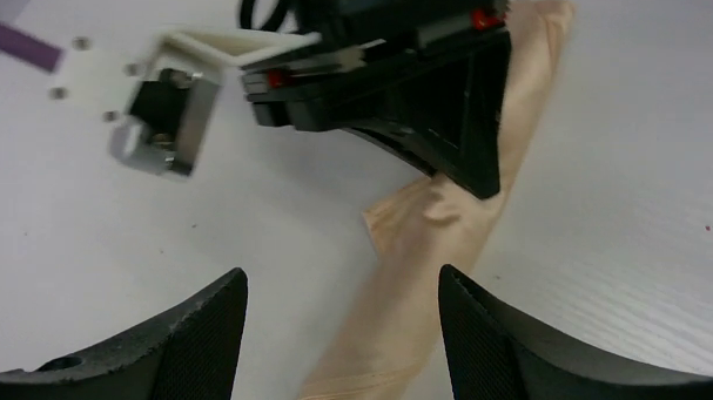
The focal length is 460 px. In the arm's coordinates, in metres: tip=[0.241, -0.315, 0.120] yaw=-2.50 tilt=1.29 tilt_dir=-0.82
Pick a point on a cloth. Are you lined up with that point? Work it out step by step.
Cloth: at (432, 225)
Spot straight below the gripper: (399, 319)
Error right in the picture ≈ 0.020 m
Error up in the picture ≈ 0.044 m
Picture right, in the arm's axes = (cos(yaw), sin(yaw)) = (cos(-2.50), sin(-2.50)) = (-0.801, -0.598)
Picture up, in the arm's axes = (-sin(yaw), cos(yaw)) = (0.598, -0.801)
Move = error right × picture right + error up × picture up = 0.020 × (-0.801, -0.598) + 0.044 × (0.598, -0.801) = (0.010, -0.047) m
Target = tip + move = (0.241, -0.315) + (0.010, -0.047) = (0.251, -0.362) m
Length of the move = √(0.010² + (-0.047)²) = 0.048 m
Lined up (within 0.02 m)? 0.048 ≥ 0.02, so no
